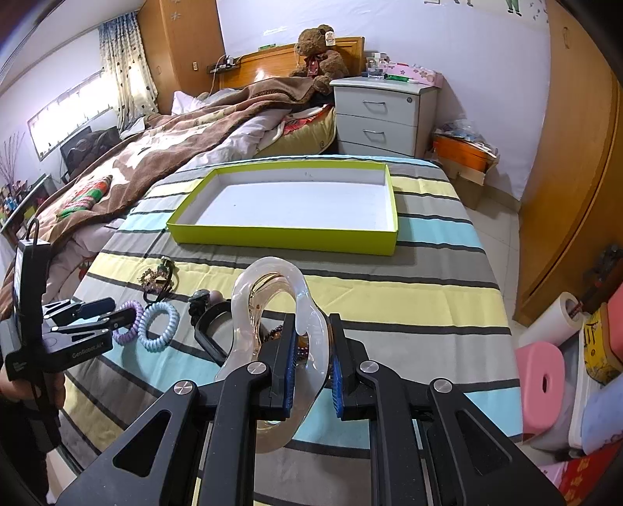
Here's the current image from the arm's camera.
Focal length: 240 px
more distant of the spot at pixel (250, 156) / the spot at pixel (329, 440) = The spot at pixel (250, 156)
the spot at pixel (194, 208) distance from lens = 318 mm
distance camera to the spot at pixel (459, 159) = 912 mm
